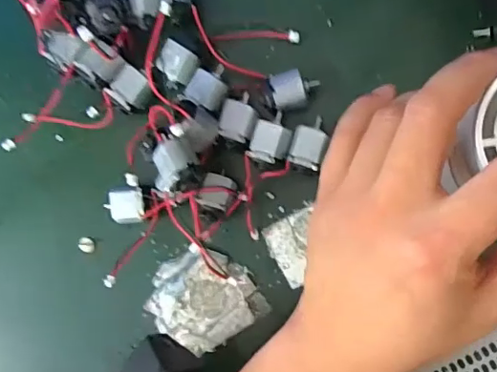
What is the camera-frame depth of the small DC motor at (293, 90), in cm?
26.4
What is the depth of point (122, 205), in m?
0.278
